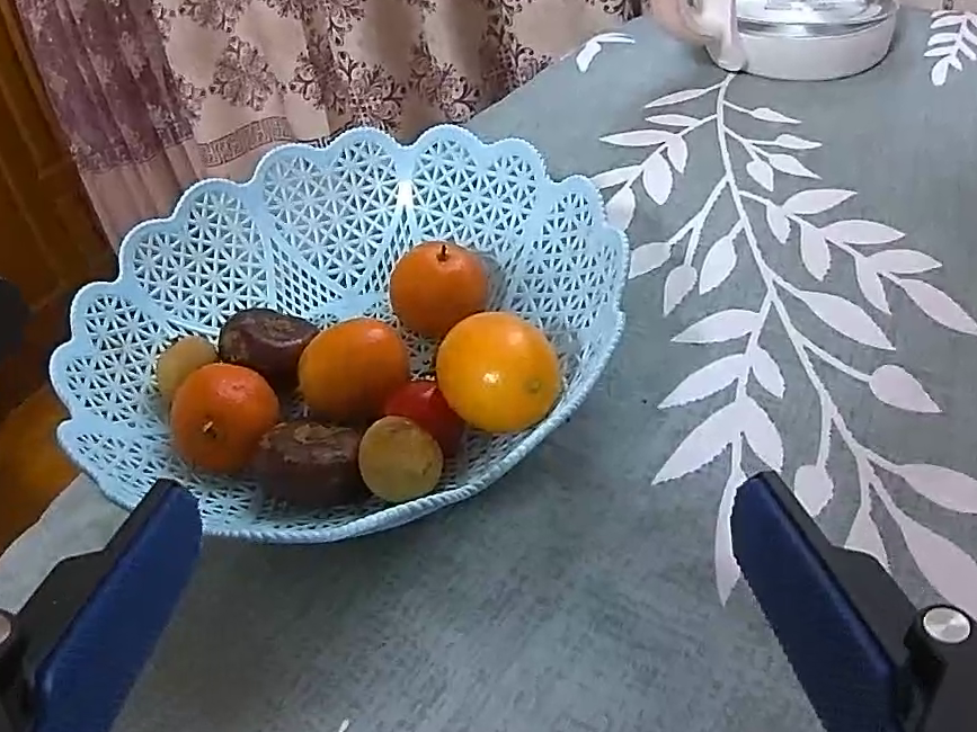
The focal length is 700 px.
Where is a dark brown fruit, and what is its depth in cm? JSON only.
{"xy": [305, 462], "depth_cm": 20.7}
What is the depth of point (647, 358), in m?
0.26
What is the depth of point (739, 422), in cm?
22.1
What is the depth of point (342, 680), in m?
0.18
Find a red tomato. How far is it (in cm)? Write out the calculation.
Pixel: (418, 401)
Edge pixels: (397, 389), (462, 432)
Span in pixels = √((462 − 397)² + (432 − 389)²) = 78 px
Physical span ≈ 2.6 cm
Distance from the camera = focal length × physical span / span in pixels = 700 × 2.6 / 78 = 23.3 cm
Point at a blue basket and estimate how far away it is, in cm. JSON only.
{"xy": [312, 239], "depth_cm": 32.7}
